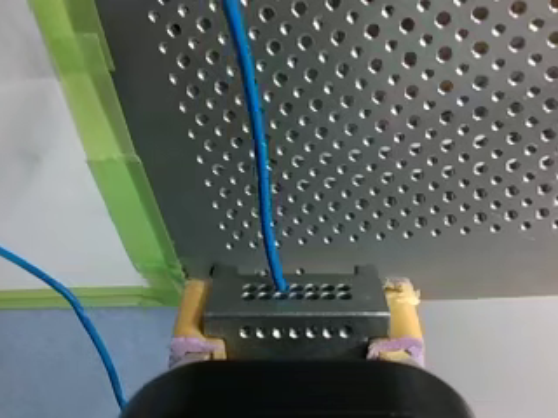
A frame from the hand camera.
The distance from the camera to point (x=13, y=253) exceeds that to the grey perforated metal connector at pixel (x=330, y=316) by 14.2 in.
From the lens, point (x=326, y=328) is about 4.2 in away.
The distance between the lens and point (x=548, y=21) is 11.5 in.
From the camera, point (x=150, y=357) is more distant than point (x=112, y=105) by 5.9 in.
